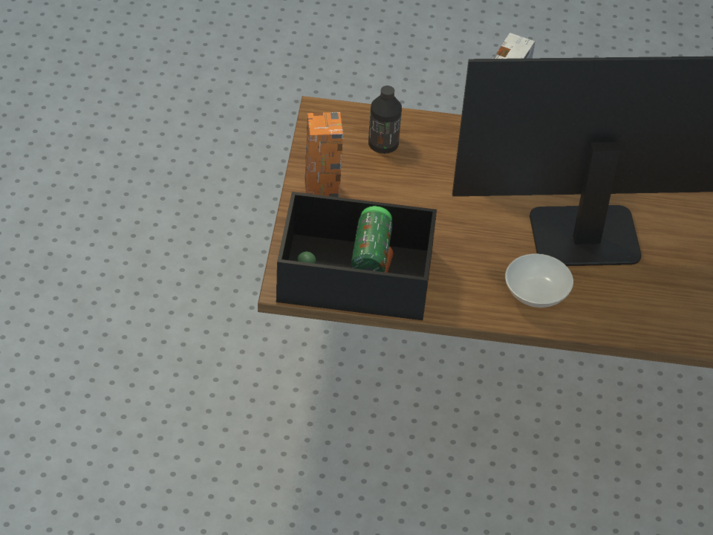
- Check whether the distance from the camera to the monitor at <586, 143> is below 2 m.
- No
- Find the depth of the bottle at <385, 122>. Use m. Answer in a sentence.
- From the viewpoint of this photo, the bottle at <385, 122> is 3.98 m away.
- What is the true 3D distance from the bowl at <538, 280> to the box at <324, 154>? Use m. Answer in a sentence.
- The bowl at <538, 280> and the box at <324, 154> are 0.52 m apart.
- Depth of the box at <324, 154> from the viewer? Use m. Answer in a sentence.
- From the viewpoint of this photo, the box at <324, 154> is 3.82 m away.
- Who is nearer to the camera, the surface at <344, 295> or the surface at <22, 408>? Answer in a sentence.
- When the surface at <344, 295> and the surface at <22, 408> are compared by distance to the camera, the closer is the surface at <344, 295>.
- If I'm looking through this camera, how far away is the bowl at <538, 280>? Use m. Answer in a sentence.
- Along the camera's viewing axis, the bowl at <538, 280> is 3.80 m out.
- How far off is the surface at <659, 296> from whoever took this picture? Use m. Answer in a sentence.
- From where the picture was taken, the surface at <659, 296> is about 3.79 m away.
